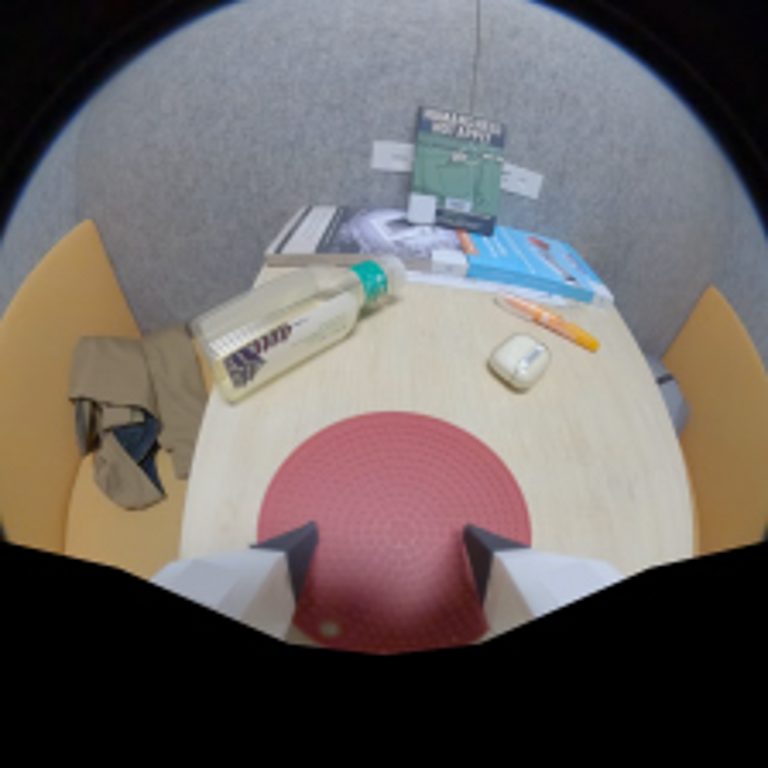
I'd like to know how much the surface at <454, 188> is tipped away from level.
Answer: ~74 deg.
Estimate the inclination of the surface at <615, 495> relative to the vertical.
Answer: ~90 deg.
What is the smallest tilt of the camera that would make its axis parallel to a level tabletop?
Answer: ~50 deg.
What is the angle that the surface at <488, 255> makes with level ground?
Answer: ~1 deg.
